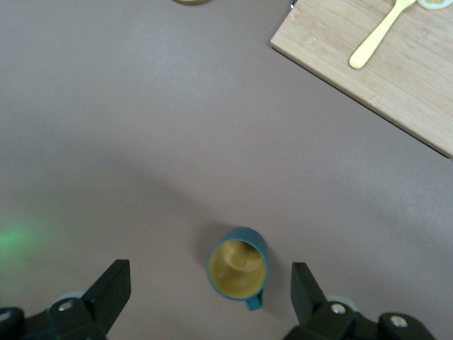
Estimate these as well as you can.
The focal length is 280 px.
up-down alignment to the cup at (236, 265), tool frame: Down by 117 mm.
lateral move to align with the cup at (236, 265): Right by 23 mm.
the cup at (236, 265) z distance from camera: 458 mm.
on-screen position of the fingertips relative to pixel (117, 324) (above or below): Above.
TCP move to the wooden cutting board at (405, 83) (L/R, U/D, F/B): Right by 272 mm, up by 174 mm, forward by 257 mm.
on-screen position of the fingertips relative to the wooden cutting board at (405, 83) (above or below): Below.
